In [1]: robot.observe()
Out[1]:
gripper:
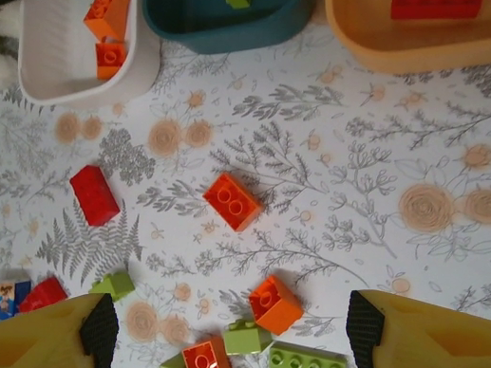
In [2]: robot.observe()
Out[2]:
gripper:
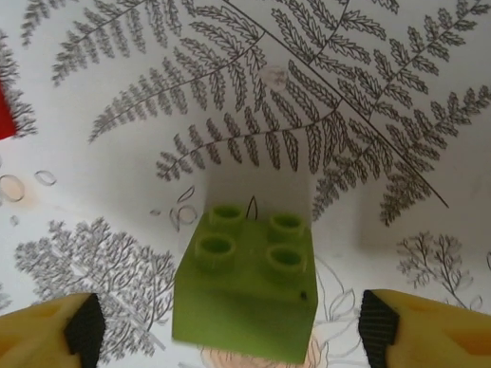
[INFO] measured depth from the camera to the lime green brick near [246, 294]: 8.0 cm
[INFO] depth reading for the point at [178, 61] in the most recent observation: 9.2 cm
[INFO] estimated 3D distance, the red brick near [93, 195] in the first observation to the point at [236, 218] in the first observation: 17.1 cm
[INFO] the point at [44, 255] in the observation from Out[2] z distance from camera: 12.3 cm
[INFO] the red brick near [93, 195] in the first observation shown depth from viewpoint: 40.0 cm
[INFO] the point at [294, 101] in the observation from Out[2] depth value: 9.3 cm
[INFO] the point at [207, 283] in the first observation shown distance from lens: 36.3 cm
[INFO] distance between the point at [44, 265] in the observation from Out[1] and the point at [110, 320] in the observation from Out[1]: 41.2 cm
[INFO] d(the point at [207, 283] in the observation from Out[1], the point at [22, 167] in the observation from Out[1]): 30.2 cm
